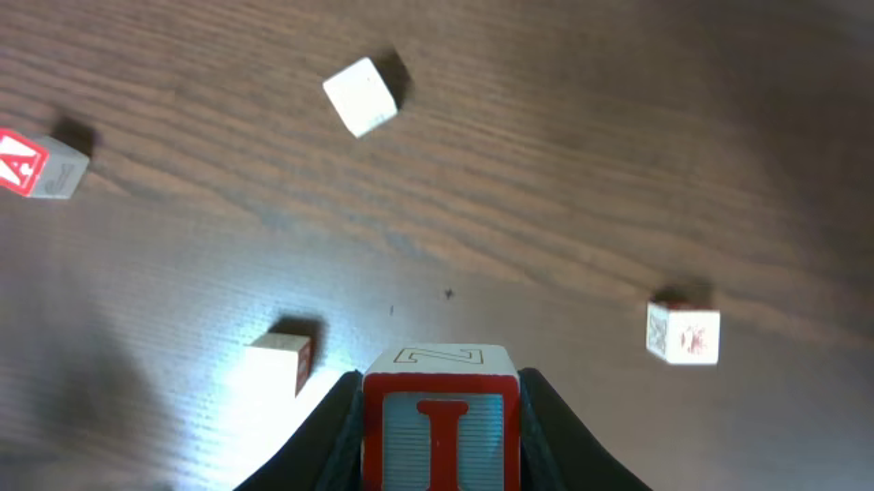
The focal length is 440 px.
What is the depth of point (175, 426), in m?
0.289
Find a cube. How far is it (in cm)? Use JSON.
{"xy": [680, 325], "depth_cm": 25.6}
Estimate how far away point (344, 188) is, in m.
0.278
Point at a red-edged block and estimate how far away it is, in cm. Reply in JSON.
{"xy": [441, 388], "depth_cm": 8.0}
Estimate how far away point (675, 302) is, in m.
0.282
